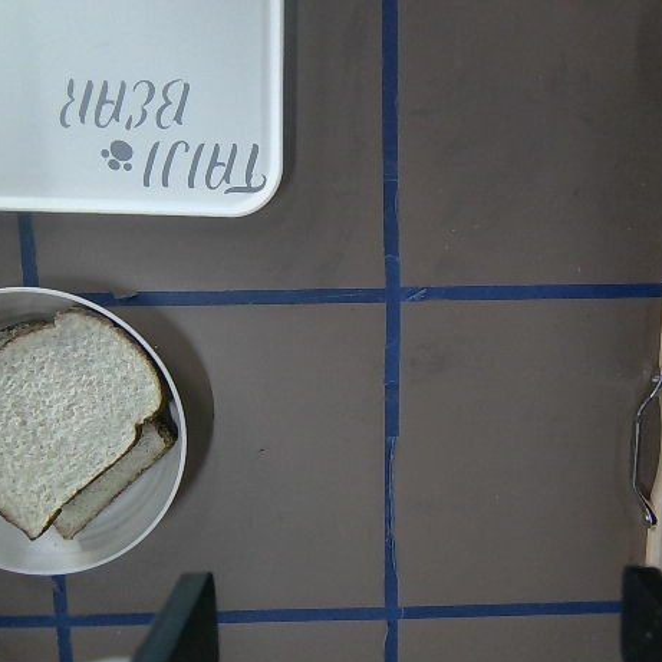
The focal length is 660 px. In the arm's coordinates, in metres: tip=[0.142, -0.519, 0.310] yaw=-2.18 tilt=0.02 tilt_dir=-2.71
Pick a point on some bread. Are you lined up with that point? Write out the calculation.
Bread: pixel (48, 408)
Spot straight below the gripper: (376, 382)
Gap right in the picture ≈ -0.213 m
Gap up in the picture ≈ -0.007 m
Picture right, in the arm's axes = (cos(yaw), sin(yaw)) = (cos(-2.18), sin(-2.18)) = (-0.572, -0.820)
Picture up, in the arm's axes = (-sin(yaw), cos(yaw)) = (0.820, -0.572)
Move = gap right · picture right + gap up · picture up = -0.213 · (-0.572, -0.820) + (-0.007) · (0.820, -0.572) = (0.116, 0.179) m
Target = tip + move = (0.142, -0.519) + (0.116, 0.179) = (0.258, -0.340) m
Length of the move = √(0.116² + 0.179²) = 0.213 m
Lined up (within 0.02 m)? 0.213 ≥ 0.02, so no
